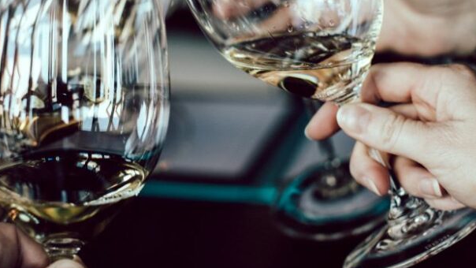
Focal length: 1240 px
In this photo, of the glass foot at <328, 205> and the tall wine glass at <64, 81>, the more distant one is the glass foot.
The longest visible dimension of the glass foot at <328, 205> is 6.6 centimetres.
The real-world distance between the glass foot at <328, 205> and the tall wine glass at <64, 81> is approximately 24.0 centimetres.
